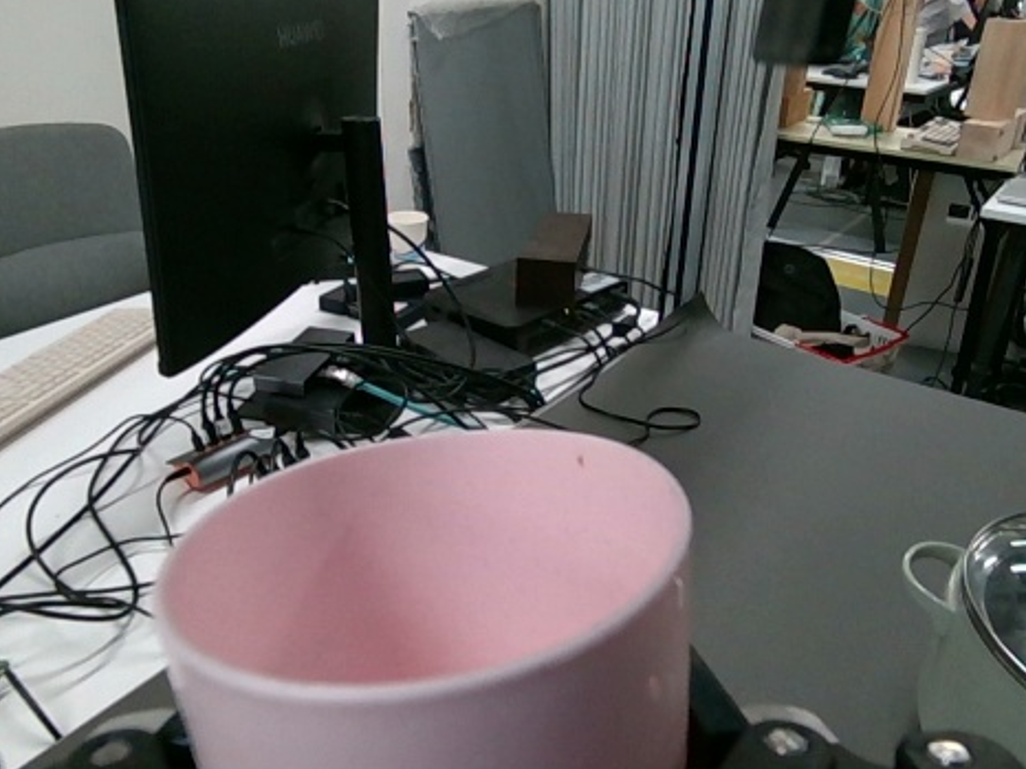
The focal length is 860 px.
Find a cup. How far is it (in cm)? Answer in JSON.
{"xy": [434, 640], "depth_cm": 14.5}
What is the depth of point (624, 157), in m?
2.511
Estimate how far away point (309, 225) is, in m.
0.956
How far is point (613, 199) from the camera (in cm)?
258.8
